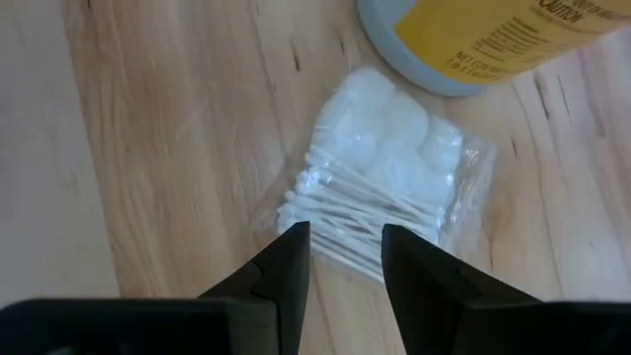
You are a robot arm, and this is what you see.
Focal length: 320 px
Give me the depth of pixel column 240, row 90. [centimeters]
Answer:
around 14.7 centimeters
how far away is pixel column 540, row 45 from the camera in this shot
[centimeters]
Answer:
around 12.6 centimeters
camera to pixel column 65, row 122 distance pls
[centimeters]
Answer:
around 12.4 centimeters
